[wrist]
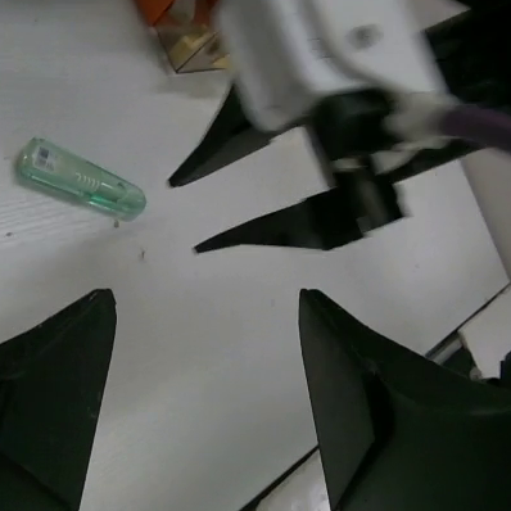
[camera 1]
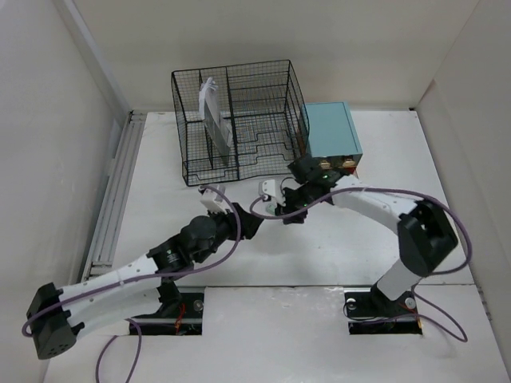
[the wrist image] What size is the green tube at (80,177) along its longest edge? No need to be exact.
8 cm
